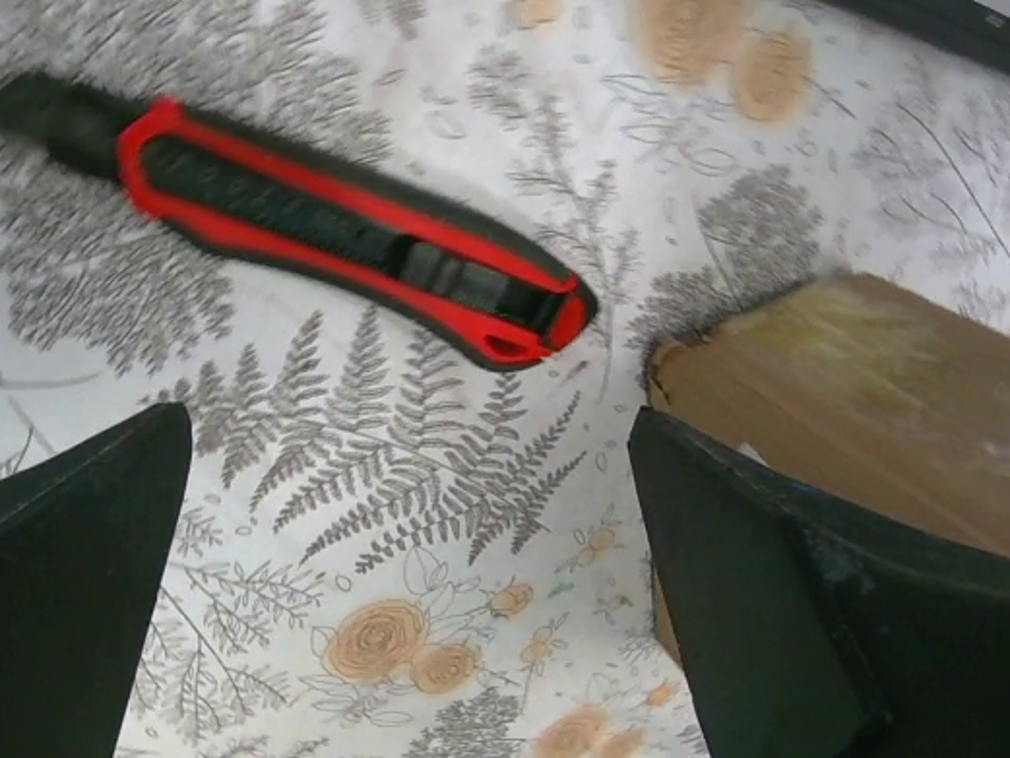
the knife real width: 0.031m
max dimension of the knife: 0.166m
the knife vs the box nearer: the knife
